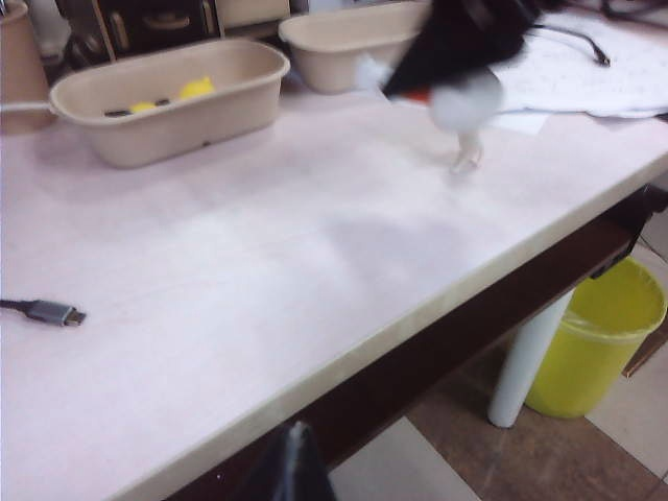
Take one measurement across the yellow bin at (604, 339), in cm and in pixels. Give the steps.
Real size ≈ 36.0 cm
Edge pixels: (536, 410), (646, 268)
Size in pixels = √((646 − 536)² + (410 − 268)²) = 180 px
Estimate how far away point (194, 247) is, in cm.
30.2
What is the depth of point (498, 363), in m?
1.097
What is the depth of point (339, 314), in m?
0.258
